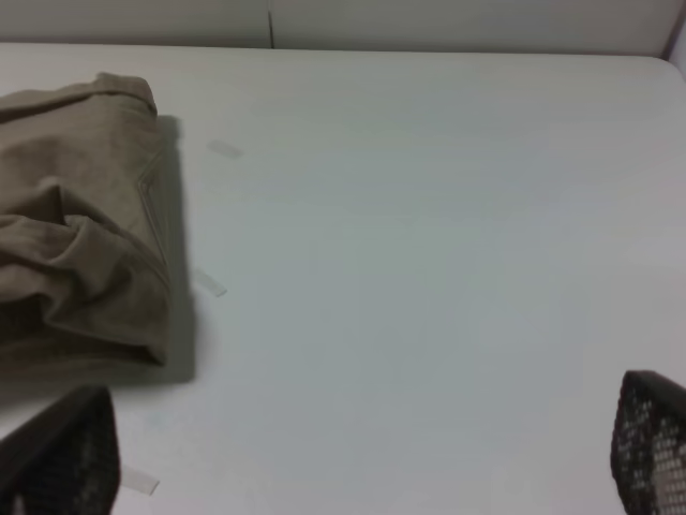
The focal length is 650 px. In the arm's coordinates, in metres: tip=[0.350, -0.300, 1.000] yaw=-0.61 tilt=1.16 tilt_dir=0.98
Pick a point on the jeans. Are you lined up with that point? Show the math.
Jeans: at (80, 248)
Going straight down, the gripper lands: below the picture
Gap right in the picture ≈ -0.149 m
Gap up in the picture ≈ 0.200 m
Picture right, in the arm's axes = (cos(yaw), sin(yaw)) = (cos(-0.61), sin(-0.61)) = (0.820, -0.573)
Picture up, in the arm's axes = (-sin(yaw), cos(yaw)) = (0.573, 0.820)
Move = gap right * picture right + gap up * picture up = -0.149 * (0.820, -0.573) + 0.200 * (0.573, 0.820) = (-0.008, 0.249) m
New position = tip + move = (0.350, -0.300) + (-0.008, 0.249) = (0.342, -0.051) m
Length of the move = sqrt((-0.008)^2 + 0.249^2) = 0.249 m
Lined up (within 0.02 m)? 0.249 >= 0.02, so no
